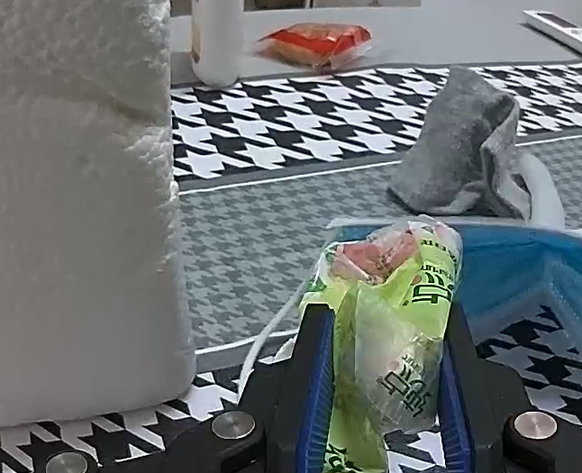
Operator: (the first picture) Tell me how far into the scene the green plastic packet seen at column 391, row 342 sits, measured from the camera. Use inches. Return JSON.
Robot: {"value_in": 4.0}
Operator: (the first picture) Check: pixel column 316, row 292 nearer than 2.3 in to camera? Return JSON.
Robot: {"value": false}
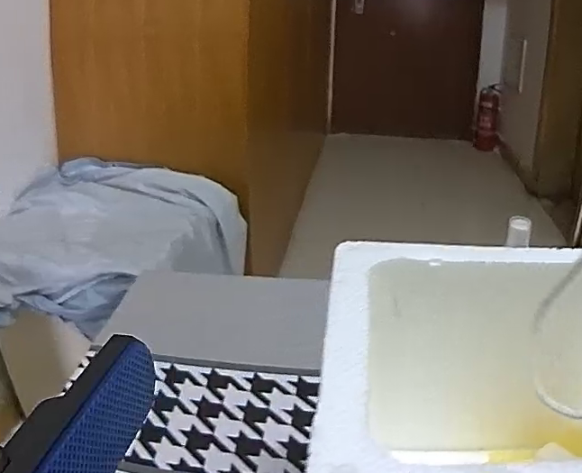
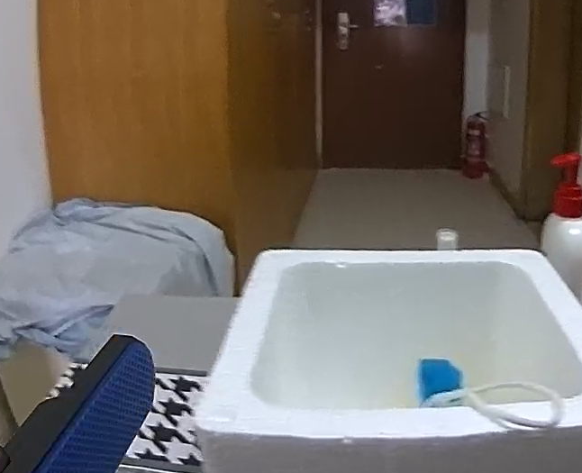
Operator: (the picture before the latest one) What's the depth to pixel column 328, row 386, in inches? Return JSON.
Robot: {"value_in": 7.6}
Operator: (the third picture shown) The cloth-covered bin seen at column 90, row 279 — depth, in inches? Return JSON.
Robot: {"value_in": 49.5}
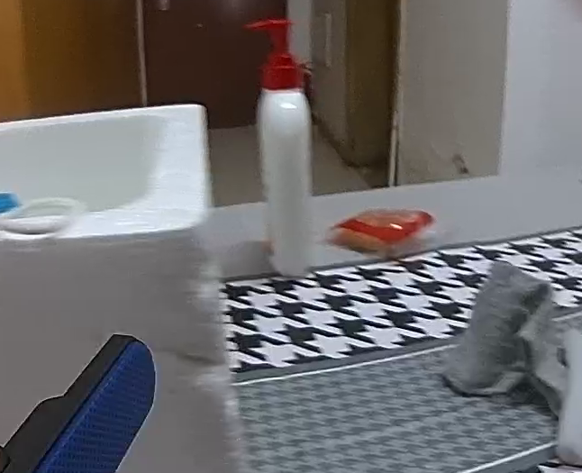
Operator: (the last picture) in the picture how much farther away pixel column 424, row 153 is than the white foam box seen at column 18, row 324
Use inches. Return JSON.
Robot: {"value_in": 73.1}
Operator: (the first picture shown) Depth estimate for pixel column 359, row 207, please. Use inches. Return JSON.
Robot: {"value_in": 11.4}
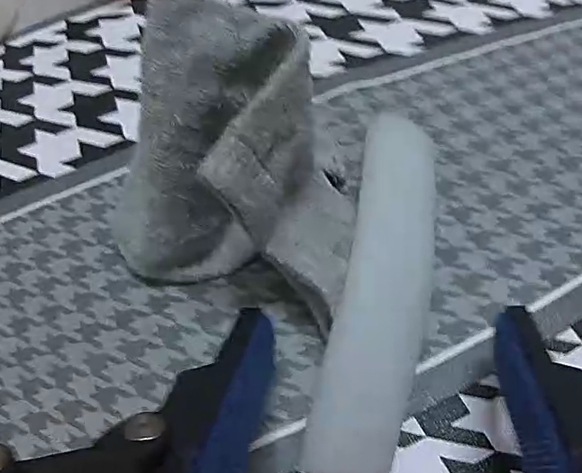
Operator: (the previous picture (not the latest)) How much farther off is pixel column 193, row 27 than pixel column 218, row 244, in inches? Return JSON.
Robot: {"value_in": 123.6}
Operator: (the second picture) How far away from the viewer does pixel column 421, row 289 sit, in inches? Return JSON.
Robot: {"value_in": 11.4}
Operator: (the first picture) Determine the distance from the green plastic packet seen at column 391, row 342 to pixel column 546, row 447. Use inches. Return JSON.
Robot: {"value_in": 1.4}
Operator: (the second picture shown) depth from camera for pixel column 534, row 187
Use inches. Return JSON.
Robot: {"value_in": 111.5}
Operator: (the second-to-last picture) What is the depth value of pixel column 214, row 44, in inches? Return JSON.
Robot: {"value_in": 146.7}
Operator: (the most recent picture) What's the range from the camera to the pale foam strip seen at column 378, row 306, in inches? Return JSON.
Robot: {"value_in": 4.9}
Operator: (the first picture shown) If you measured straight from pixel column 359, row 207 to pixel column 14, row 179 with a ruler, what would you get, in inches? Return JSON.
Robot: {"value_in": 7.8}
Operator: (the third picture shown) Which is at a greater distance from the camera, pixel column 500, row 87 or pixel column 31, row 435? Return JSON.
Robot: {"value": "pixel column 500, row 87"}
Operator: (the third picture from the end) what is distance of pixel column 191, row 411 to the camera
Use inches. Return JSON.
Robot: {"value_in": 18.0}
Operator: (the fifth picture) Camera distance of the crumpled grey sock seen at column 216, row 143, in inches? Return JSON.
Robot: {"value_in": 4.7}
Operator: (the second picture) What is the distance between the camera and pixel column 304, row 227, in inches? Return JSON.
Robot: {"value_in": 98.6}
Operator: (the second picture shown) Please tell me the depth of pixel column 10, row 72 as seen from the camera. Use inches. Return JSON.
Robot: {"value_in": 49.1}
